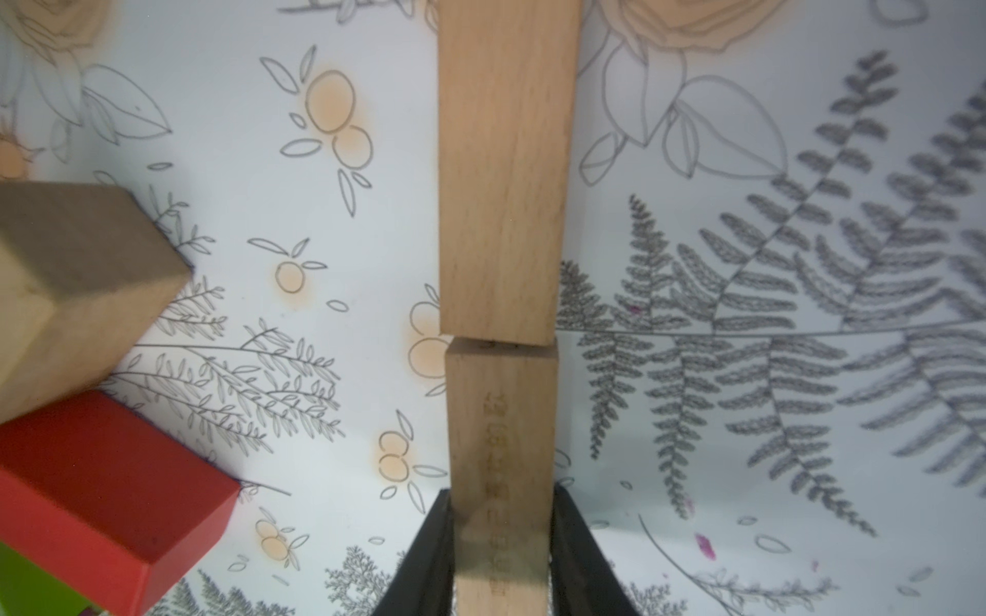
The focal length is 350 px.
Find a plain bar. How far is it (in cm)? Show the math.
Pixel: (501, 426)
Edge pixels: (451, 477), (553, 477)
Size in pixels = 553 - 451 = 102 px
Actual size ≈ 2.4 cm
Distance from the camera = focal length · actual size / size in pixels = 350 · 2.4 / 102 = 8.2 cm
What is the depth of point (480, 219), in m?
0.067
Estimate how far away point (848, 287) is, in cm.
7.3
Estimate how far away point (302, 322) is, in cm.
9.8
